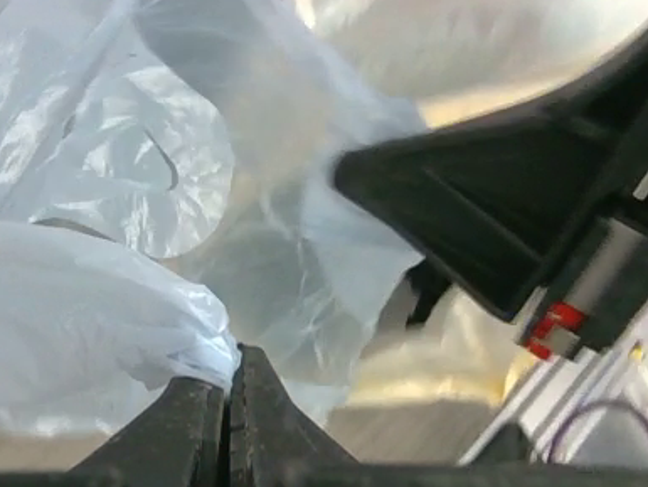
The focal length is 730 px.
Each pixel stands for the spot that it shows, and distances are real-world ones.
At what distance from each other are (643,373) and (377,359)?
0.427 metres

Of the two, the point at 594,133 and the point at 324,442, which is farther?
the point at 594,133

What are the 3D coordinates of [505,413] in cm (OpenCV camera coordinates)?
(17.2, 16.3, 71.7)

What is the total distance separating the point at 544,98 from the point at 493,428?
545 mm

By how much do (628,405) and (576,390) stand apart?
0.267 feet

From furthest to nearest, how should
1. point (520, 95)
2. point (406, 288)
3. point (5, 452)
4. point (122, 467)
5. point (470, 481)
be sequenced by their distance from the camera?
1. point (406, 288)
2. point (5, 452)
3. point (520, 95)
4. point (122, 467)
5. point (470, 481)

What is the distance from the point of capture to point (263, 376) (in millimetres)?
115

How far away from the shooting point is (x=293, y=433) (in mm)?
91

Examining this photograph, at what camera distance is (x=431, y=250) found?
0.245 m

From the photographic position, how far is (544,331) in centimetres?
21.7

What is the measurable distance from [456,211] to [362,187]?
0.110ft

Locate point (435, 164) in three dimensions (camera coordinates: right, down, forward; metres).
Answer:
(0.034, -0.025, 0.238)

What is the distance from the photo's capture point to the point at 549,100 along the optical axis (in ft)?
0.696

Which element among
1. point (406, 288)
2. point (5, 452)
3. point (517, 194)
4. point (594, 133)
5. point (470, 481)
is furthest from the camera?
point (406, 288)

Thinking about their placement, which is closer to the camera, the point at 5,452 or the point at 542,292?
the point at 542,292

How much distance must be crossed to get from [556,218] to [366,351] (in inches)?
13.80

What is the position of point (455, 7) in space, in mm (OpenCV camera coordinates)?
(76, -139, 446)

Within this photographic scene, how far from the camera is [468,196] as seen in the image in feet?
0.772

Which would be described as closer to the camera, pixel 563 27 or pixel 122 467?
pixel 122 467

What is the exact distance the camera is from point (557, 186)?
8.65 inches

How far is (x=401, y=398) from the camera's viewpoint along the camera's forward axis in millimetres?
539

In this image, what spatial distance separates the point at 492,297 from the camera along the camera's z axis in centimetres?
23.5

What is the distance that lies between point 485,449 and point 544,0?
1.390 ft
